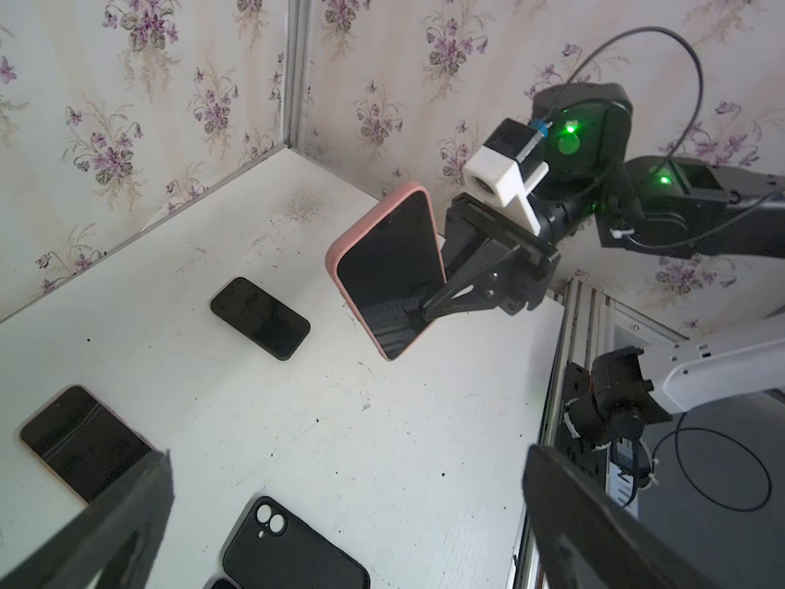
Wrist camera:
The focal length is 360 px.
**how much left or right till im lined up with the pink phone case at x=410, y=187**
Should be 1.4 in to the right.

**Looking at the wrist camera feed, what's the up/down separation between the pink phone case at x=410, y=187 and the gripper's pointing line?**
Target offset 1.2 in up.

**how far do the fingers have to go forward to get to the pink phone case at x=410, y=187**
Around 5.7 in forward.

